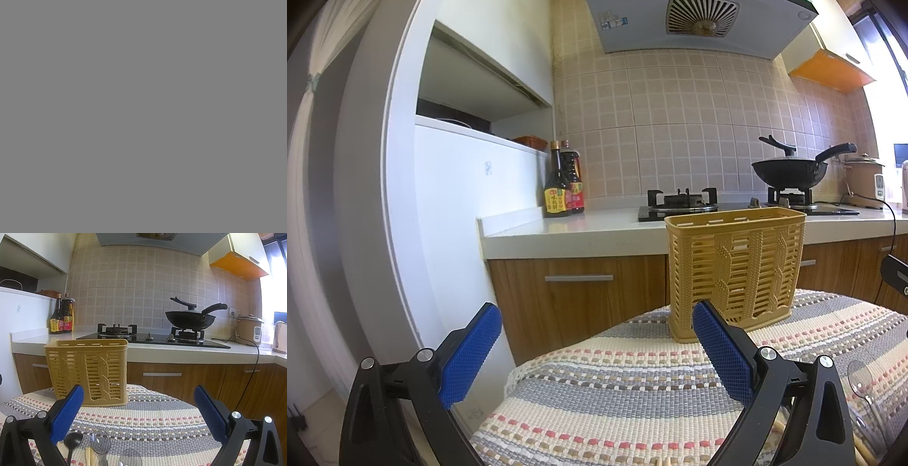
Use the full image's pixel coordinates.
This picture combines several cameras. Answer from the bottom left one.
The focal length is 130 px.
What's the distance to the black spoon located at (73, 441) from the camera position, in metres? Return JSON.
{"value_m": 0.163}
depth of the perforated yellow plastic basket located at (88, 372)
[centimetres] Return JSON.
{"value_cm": 25.6}
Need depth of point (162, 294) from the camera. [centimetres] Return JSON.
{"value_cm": 98.2}
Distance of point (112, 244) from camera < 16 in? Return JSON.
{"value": false}
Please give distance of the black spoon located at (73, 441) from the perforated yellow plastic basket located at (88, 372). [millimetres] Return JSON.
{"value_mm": 143}
